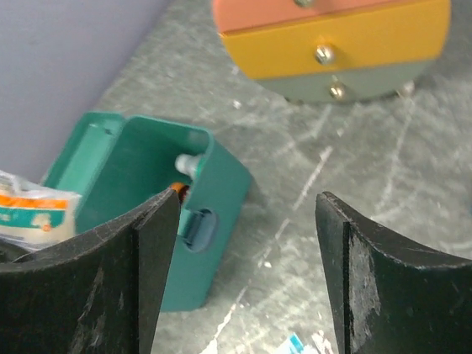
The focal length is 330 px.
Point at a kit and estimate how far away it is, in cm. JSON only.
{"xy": [215, 185], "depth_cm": 39.1}
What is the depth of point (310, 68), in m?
0.381
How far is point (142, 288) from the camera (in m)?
0.104
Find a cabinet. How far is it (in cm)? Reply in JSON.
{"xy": [333, 25], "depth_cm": 31.7}
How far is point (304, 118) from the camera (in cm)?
48.5
